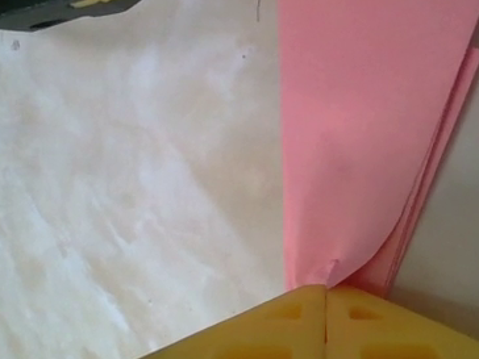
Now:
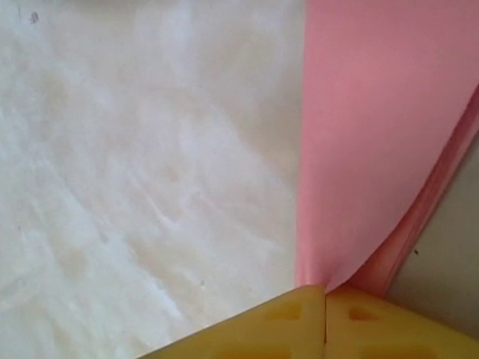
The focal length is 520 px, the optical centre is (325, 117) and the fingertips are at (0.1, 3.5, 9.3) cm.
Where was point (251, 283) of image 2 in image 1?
[192, 304]
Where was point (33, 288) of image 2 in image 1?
out of view
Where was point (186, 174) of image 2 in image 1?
[142, 201]
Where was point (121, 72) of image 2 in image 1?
[91, 106]
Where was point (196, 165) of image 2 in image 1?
[152, 194]
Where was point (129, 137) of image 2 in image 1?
[94, 164]
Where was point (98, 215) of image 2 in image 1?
[60, 231]
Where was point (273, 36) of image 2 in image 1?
[223, 94]
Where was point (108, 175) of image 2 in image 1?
[72, 196]
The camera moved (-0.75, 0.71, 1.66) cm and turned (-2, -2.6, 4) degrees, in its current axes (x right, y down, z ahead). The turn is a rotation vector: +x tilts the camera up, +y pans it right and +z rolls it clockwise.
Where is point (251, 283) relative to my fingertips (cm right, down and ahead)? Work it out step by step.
In image 1: (192, 304)
Lens distortion: small
Corrected for the turn = (192, 304) rotated by (2, 2.6, -4) degrees = (231, 290)
Disparity in x = 231 - 251 = -20 px
Pixels from centre = 231 - 325 = -94 px
Depth = (focal length * move right - pixels from centre * move ahead) / disparity = (520 * (-0.75) - (-94) * 1.66) / (-20) = (-390 - (-156.04)) / (-20) = -233.96 / (-20) = 11.7 cm
Right of the camera = (x - centre x) * depth / focal length = (251 - 325) * 11.7 / 520 = -1.7 cm
Down from the camera = (y - centre y) * depth / focal length = (283 - 117) * 11.7 / 520 = 3.7 cm
From the fingertips = (right, down, depth) - fingertips = (-1.7, 3.7, 11.7) - (0.1, 3.5, 9.3) = (-1.8, 0.2, 2.4) cm
Would closing now pinch that exact spot? no
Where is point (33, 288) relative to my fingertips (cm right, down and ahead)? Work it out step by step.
In image 1: out of view, so can't triangulate
Estimated depth ~ 18.8 cm
Right of the camera ~ -10.7 cm
Down from the camera ~ 6.3 cm
From the fingertips = (right, down, depth) - fingertips = (-10.7, 6.3, 18.8) - (0.1, 3.5, 9.3) = (-10.8, 2.8, 9.5) cm
Would closing now pinch that exact spot? no
